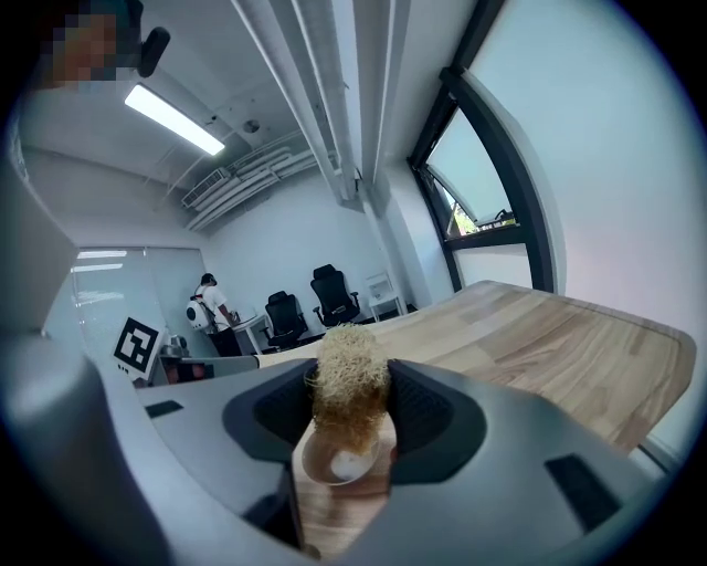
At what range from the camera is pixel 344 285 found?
2502 millimetres

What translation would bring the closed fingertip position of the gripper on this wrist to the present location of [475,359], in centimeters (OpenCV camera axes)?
(26.7, 12.0, 18.1)

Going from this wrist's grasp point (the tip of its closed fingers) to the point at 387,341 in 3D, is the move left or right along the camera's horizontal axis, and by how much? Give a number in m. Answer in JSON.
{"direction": "right", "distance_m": 0.118}

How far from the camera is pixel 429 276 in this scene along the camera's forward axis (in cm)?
147.9

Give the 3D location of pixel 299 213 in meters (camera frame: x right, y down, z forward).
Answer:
(-0.881, -1.061, 2.542)

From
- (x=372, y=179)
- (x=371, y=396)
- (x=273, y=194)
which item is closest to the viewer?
(x=371, y=396)

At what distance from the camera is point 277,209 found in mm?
2549

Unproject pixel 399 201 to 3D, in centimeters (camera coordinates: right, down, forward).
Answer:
(42.0, -71.3, 142.6)

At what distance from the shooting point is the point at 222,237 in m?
2.604

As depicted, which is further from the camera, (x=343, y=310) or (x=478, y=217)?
(x=343, y=310)

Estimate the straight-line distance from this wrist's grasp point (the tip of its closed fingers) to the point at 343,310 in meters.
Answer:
2.277

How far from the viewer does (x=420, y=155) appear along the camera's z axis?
45.21 inches

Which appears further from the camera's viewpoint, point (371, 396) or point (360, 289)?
point (360, 289)

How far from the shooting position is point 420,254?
1.464 metres

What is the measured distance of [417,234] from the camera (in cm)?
144.7

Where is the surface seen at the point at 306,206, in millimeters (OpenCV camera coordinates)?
(-772, -1186, 2530)

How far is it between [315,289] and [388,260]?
113.7 centimetres

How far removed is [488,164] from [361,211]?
195.2 cm

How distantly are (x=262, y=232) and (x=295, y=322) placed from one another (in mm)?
1610

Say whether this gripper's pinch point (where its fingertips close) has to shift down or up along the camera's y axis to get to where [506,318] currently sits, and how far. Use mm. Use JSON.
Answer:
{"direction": "down", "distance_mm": 56}

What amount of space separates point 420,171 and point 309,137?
1.002 meters

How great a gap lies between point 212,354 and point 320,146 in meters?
3.034

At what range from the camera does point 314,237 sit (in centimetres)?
256.2

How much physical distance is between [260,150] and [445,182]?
8.359 ft

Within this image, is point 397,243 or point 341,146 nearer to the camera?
point 341,146

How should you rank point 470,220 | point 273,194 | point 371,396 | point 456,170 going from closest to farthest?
point 371,396
point 456,170
point 470,220
point 273,194

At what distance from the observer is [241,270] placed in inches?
103.32
